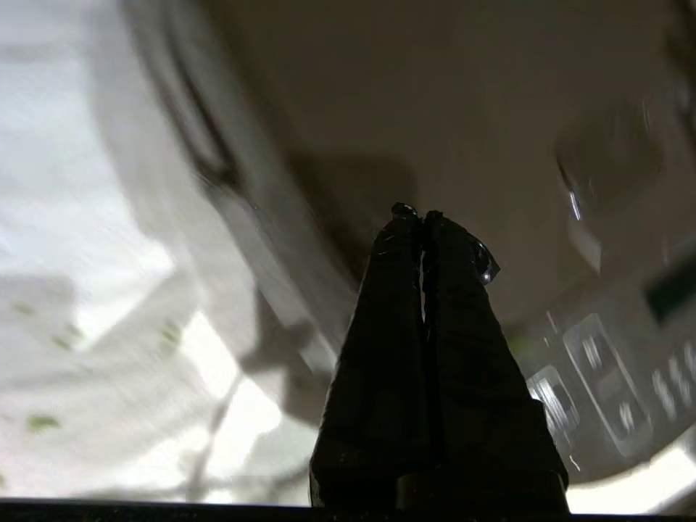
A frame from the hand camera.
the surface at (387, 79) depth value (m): 0.20
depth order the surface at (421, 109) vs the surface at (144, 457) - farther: surface at (144, 457)
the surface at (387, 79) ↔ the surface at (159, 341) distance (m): 0.24
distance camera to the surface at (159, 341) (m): 0.33
